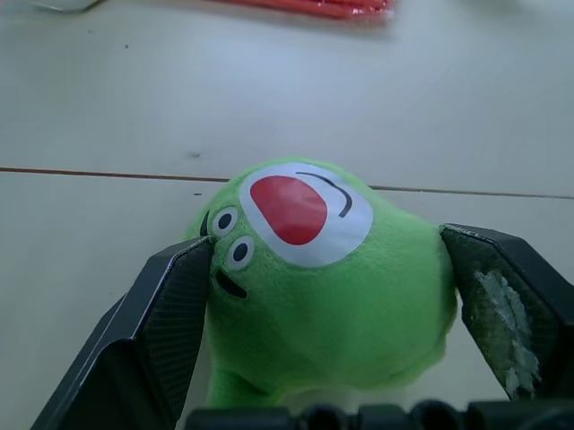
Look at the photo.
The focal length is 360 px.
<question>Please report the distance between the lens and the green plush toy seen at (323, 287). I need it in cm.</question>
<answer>8.4 centimetres.</answer>
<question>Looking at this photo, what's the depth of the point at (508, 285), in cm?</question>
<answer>6.9 centimetres.</answer>
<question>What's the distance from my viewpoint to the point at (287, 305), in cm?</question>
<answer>8.6 centimetres.</answer>
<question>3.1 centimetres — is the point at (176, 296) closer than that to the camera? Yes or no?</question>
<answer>No.</answer>
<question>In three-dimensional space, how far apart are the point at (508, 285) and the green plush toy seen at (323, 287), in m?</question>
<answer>0.038 metres.</answer>
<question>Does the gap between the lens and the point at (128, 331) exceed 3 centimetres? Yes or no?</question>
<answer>Yes.</answer>
